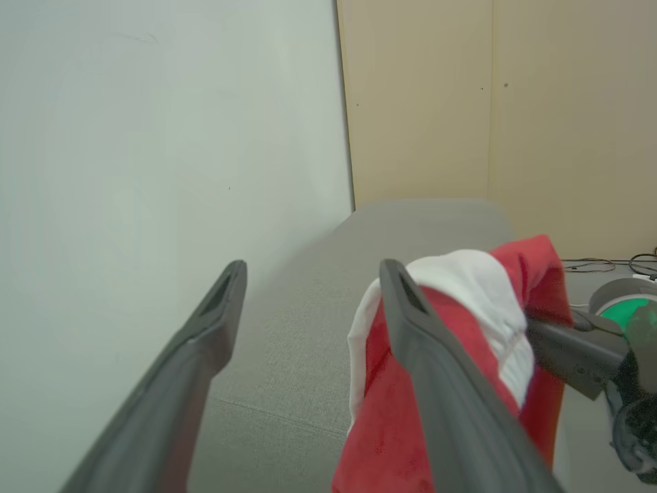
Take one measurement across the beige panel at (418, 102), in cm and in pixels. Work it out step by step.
Real size: about 50.9 cm
Endpoints: (345, 102), (490, 102)
Apparent size = 490 - 345 = 145 px
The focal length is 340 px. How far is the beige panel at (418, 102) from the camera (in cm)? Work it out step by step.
Depth = focal length * real size / apparent size = 340 * 50.9 / 145 = 119.4 cm
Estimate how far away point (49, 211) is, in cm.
44.1
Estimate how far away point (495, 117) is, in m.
1.176
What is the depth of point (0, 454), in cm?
38.9
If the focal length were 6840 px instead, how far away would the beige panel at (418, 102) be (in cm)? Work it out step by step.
Depth = focal length * real size / apparent size = 6840 * 50.9 / 145 = 2401.1 cm
